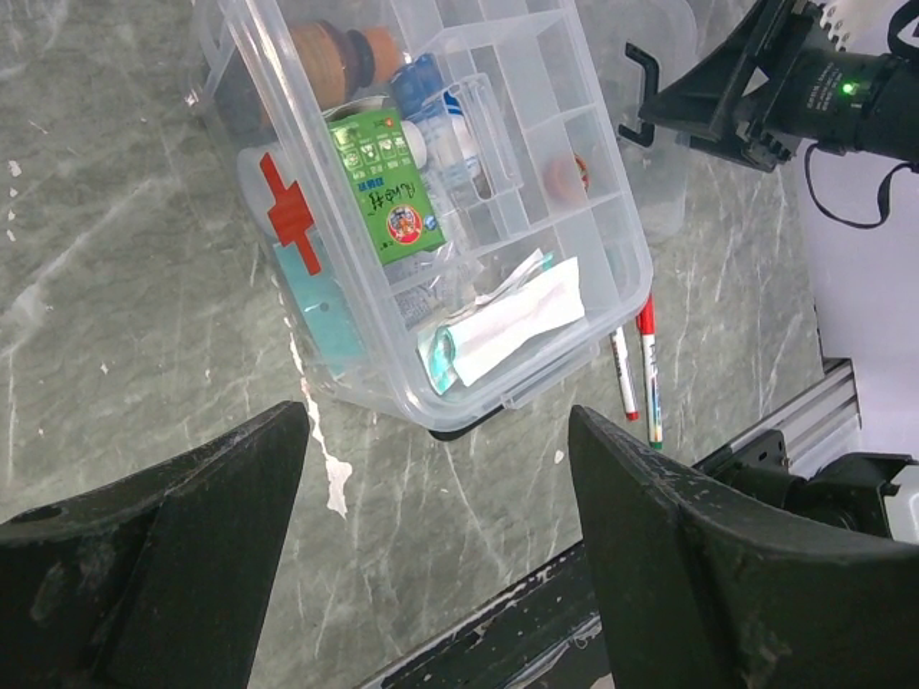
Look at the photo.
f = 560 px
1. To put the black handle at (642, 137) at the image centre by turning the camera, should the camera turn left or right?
right
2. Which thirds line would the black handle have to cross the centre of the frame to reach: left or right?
left
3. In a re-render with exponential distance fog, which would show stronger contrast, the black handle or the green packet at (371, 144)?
the green packet
